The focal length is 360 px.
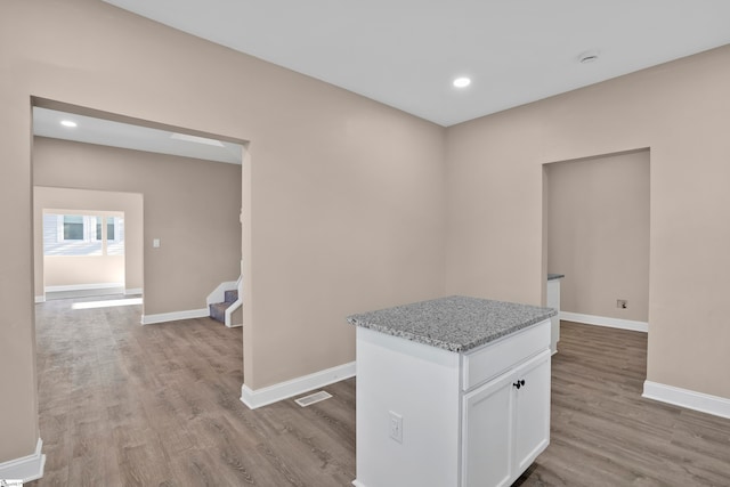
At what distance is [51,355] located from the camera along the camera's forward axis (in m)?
4.17

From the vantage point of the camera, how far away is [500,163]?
4.17 metres

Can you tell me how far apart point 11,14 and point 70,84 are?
395mm

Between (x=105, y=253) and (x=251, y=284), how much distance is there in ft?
30.3

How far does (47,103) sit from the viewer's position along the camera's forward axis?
215cm

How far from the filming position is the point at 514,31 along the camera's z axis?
2.59 metres

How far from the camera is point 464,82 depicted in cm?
343

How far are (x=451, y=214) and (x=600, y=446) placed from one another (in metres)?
2.91

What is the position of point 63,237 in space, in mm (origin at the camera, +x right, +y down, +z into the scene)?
(-7814, -148, 9414)

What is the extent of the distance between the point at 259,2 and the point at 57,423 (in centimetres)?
326

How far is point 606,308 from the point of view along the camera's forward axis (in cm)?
544

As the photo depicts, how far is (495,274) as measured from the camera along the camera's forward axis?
4234mm

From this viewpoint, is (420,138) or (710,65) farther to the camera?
(420,138)

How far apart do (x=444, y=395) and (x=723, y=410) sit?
271 centimetres

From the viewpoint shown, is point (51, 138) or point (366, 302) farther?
point (51, 138)

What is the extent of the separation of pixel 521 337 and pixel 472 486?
74 cm

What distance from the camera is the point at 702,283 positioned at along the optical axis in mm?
2852

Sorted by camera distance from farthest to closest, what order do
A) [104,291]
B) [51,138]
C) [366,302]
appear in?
[104,291], [51,138], [366,302]

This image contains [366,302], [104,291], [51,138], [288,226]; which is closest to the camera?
[288,226]

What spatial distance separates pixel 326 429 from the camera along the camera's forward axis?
2598mm

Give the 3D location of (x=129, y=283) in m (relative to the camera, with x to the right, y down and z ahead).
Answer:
(-5.81, 0.99, 8.97)

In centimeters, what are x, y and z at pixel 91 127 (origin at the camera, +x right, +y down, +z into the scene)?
(-344, -146, 457)

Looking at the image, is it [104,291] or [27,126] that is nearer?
[27,126]
